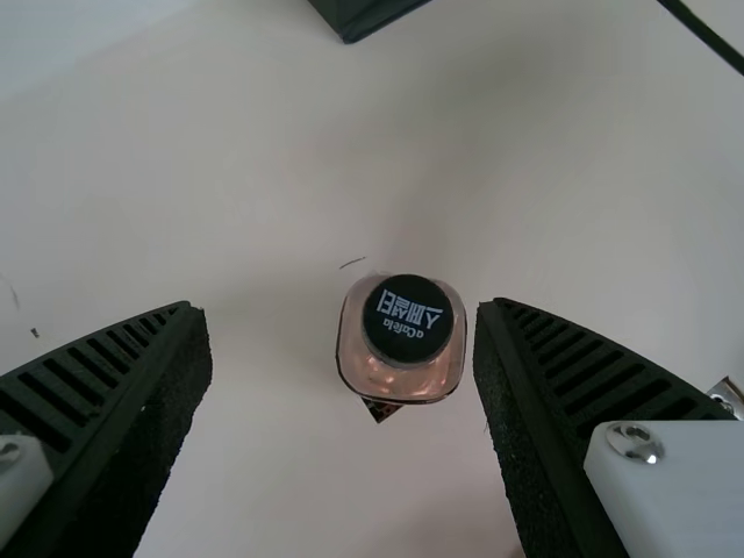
Not the length, the width: how wide is the black cap at (407, 320)? Report lengths in cm. No need to be exact. Tell me briefly.

Somewhere near 4 centimeters.

What depth would a depth sensor at the camera report for the black cap at (407, 320)? Report lengths in cm. No need to be exact. Tell me briefly.

The depth is 20 centimeters.

